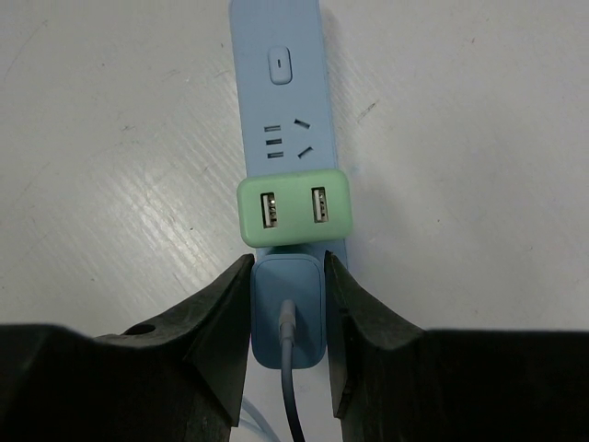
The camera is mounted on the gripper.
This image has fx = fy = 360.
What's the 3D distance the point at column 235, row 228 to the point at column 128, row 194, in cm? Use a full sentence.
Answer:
Between the point at column 235, row 228 and the point at column 128, row 194, the distance is 6.2 centimeters.
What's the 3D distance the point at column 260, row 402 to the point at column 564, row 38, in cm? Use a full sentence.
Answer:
Between the point at column 260, row 402 and the point at column 564, row 38, the distance is 25.6 centimeters.
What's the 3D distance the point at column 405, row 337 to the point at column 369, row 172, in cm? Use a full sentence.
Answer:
Between the point at column 405, row 337 and the point at column 369, row 172, the distance is 13.5 centimeters.
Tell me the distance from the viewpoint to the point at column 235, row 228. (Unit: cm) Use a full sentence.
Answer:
The depth of the point at column 235, row 228 is 19.7 centimeters.
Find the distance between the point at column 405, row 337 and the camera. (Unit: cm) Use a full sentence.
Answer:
Along the camera's viewing axis, the point at column 405, row 337 is 6.9 centimeters out.
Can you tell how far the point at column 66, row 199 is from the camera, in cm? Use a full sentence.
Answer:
The distance from the camera to the point at column 66, row 199 is 20.0 centimeters.
